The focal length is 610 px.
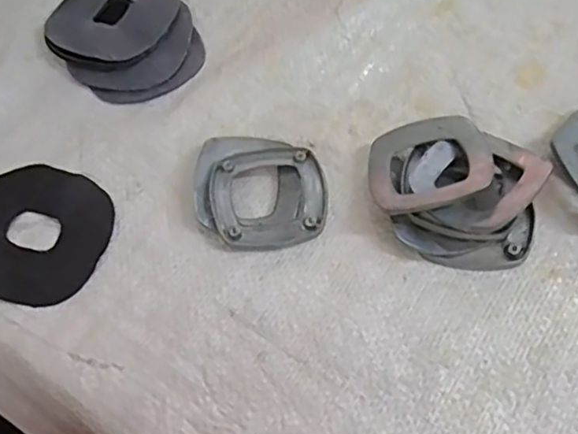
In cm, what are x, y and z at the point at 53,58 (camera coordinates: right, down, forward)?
(-15.1, -10.1, 38.2)

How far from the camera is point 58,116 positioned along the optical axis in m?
0.363

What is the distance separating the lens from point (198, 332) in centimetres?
30.3

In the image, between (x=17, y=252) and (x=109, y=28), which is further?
(x=109, y=28)

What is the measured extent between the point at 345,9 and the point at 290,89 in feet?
0.228

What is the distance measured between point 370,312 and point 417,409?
0.162 ft

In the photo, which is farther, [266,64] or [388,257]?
[266,64]

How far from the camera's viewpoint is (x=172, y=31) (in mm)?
388

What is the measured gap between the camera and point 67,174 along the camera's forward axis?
0.342 metres

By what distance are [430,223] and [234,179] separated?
0.354 ft

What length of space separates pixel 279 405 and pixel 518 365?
11.5cm

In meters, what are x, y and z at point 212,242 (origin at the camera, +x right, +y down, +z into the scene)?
(-0.041, 0.014, 0.327)

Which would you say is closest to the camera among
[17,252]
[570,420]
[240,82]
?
[570,420]

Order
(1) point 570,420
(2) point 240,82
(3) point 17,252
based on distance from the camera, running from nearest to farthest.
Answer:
(1) point 570,420 < (3) point 17,252 < (2) point 240,82

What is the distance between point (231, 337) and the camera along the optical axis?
0.993 feet

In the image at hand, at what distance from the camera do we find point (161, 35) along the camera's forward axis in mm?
385

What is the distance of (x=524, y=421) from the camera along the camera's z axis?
0.941ft

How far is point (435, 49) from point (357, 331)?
188mm

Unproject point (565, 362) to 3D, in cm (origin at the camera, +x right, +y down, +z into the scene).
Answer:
(13.1, 6.9, 29.8)

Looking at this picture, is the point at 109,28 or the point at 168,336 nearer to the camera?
the point at 168,336

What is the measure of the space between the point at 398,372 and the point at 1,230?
0.219m

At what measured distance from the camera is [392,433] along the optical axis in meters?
0.284

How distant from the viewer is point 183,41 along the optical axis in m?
0.386
